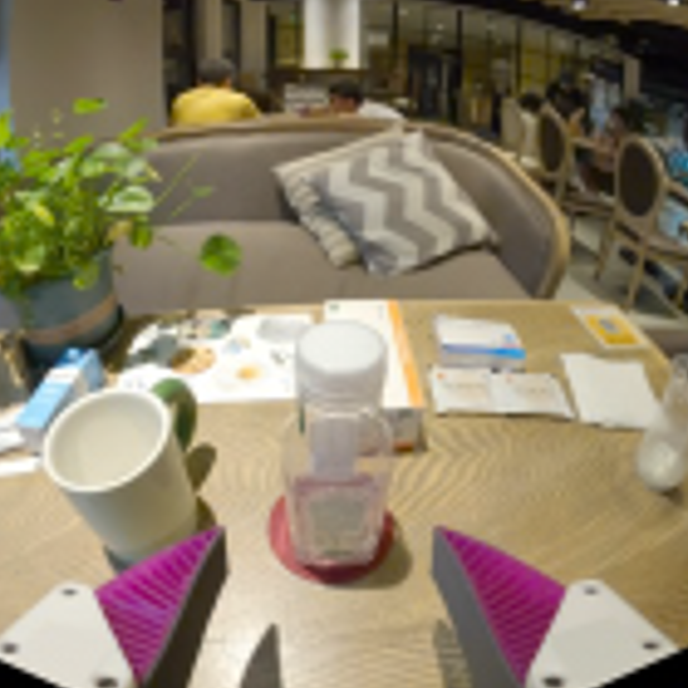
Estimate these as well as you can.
Prompt: whats closer to the camera point <336, 90> or point <253, 297>
Reply in plain English.
Response: It's point <253, 297>.

Prompt: whats closer to the camera point <567, 282> or point <361, 51>
Reply in plain English.
Response: It's point <567, 282>.

Prompt: whats closer to the camera point <174, 169> or point <174, 115>
Reply in plain English.
Response: It's point <174, 169>.

Prompt: So how far away from us is point <415, 660> in this picture, in feet? Reply in plain English.
Response: It's roughly 0.7 feet from the lens.

